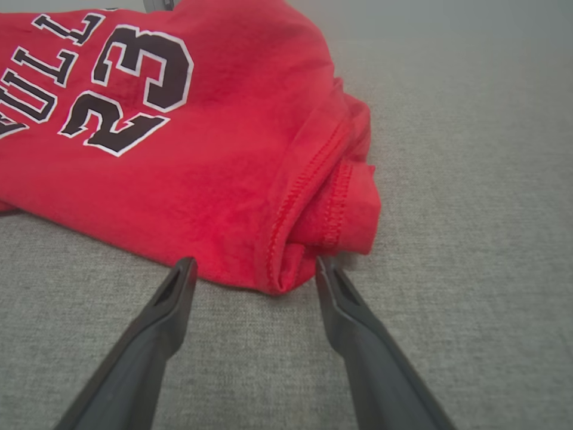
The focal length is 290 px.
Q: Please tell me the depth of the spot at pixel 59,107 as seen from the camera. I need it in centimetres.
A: 18.9 centimetres
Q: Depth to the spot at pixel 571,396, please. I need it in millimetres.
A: 91 millimetres
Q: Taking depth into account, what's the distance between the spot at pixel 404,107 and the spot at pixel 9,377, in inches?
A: 9.5 inches
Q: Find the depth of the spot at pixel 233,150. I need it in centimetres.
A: 14.4 centimetres
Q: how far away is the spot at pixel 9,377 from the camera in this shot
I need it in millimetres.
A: 87 millimetres
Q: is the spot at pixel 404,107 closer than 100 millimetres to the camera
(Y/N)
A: N
